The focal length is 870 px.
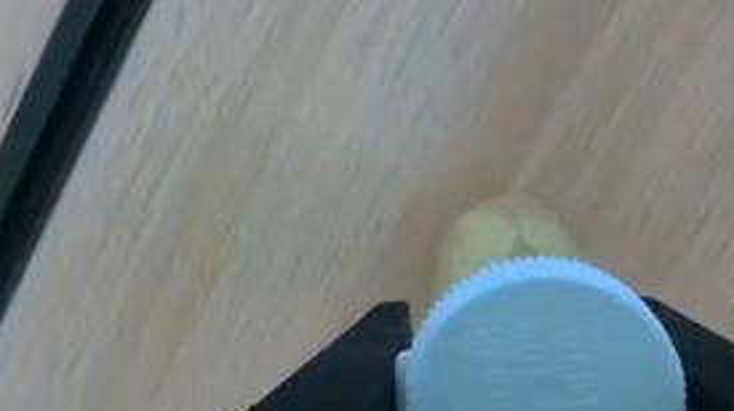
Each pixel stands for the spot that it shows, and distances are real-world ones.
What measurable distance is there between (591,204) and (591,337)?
0.204 ft

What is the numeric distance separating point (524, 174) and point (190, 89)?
0.179 ft

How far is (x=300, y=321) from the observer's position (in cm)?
14.3

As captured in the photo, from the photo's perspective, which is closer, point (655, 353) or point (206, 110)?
point (655, 353)

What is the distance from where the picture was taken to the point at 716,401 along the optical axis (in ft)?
0.245

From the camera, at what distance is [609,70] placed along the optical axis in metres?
0.131

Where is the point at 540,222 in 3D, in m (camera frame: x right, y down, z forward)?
(0.028, 0.003, 0.134)

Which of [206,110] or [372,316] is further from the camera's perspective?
[206,110]

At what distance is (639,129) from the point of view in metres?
0.132

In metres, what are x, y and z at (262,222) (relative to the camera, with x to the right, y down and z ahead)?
(-0.016, 0.003, 0.141)

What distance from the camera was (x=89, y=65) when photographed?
6.28 inches

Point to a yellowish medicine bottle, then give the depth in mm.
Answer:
(543, 401), 75 mm

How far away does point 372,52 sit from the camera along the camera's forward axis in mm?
135

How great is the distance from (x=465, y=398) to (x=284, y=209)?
71mm

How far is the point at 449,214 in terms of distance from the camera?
13.7 centimetres

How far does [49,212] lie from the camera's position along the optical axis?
0.481 feet

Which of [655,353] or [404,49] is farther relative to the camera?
[404,49]

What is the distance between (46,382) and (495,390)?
100 mm
